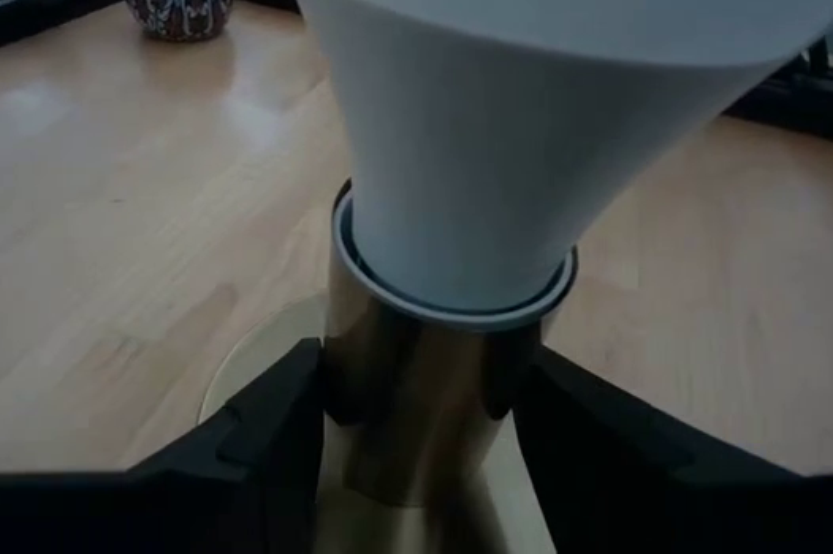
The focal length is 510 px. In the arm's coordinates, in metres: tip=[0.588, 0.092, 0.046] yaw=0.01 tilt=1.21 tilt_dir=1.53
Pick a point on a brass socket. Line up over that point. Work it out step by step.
Brass socket: at (425, 379)
Where the gripper would land: (399, 428)
Gap right in the picture ~ -0.004 m
Gap up in the picture ~ -0.021 m, ignoring height (the point only appears above the landing spot because of the viewpoint)
Picture right, in the arm's axes = (cos(yaw), sin(yaw)) = (cos(0.01), sin(0.01)) = (1.000, 0.010)
Picture up, in the arm's axes = (-sin(yaw), cos(yaw)) = (-0.010, 1.000)
Move = gap right * picture right + gap up * picture up = -0.004 * (1.000, 0.010) + (-0.021) * (-0.010, 1.000) = (-0.004, -0.021) m
Target = tip + move = (0.588, 0.092) + (-0.004, -0.021) = (0.584, 0.071) m
Length of the move = sqrt((-0.004)**2 + (-0.021)**2) = 0.021 m
Lined up before moving (within 0.02 m)? 0.021 >= 0.02, so no
